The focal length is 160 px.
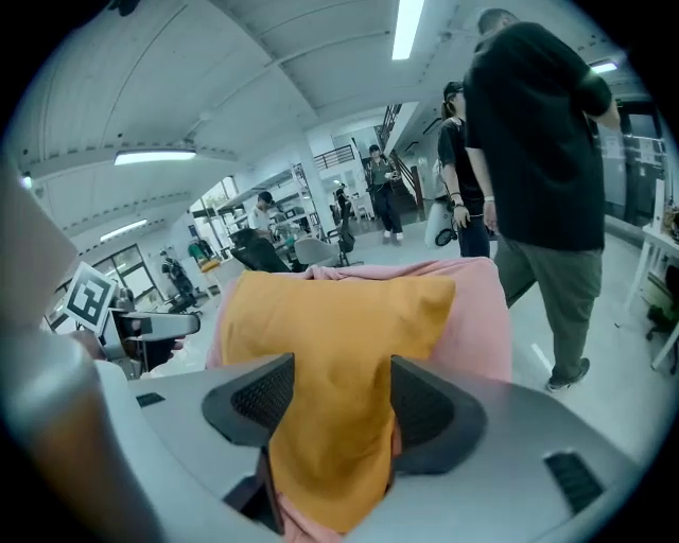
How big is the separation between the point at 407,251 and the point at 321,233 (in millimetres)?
1670

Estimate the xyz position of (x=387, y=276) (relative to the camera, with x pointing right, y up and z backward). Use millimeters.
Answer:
(73, 0, -240)

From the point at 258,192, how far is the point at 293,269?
7.393ft

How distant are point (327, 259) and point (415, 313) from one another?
151.6 centimetres

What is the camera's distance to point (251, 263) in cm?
155.3

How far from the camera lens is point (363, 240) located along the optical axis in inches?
127.02

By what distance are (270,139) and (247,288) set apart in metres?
3.72

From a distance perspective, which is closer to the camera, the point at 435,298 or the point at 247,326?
the point at 435,298

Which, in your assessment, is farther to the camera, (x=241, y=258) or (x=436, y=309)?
(x=241, y=258)

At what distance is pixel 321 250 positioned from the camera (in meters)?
1.53

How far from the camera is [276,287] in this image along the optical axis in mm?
243

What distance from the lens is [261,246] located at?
55.84 inches

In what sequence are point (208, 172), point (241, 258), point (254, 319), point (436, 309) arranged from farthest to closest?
point (208, 172) → point (241, 258) → point (254, 319) → point (436, 309)

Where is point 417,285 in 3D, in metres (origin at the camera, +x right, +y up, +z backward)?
(0.073, -0.009, -0.143)

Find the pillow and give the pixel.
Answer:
[329,318]

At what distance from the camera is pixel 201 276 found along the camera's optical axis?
249.3 centimetres

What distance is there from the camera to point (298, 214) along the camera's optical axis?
105.88 inches

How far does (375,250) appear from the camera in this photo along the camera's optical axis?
295.1cm
